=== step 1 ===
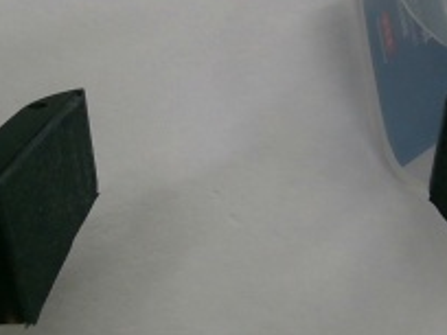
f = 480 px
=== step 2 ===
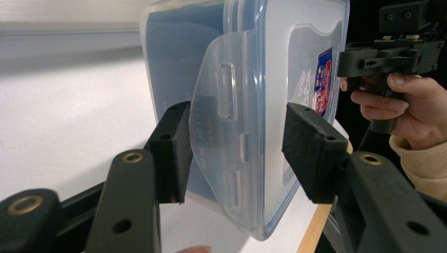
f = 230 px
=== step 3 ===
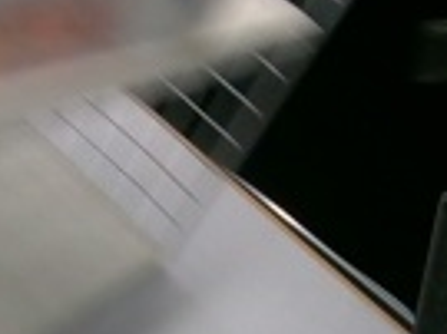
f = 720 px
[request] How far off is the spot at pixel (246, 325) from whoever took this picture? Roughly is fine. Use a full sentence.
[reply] The image puts the spot at pixel (246, 325) at a depth of 50cm.
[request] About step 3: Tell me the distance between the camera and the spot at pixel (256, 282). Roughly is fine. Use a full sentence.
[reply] The spot at pixel (256, 282) appears at a camera distance of 55cm.
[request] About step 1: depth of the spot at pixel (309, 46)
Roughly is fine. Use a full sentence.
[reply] The spot at pixel (309, 46) lies at roughly 19cm from the camera.
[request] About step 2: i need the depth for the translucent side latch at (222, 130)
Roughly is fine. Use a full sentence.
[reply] From the lens, the translucent side latch at (222, 130) is about 11cm away.
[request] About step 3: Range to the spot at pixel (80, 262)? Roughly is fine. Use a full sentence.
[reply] The distance from the camera to the spot at pixel (80, 262) is 46cm.
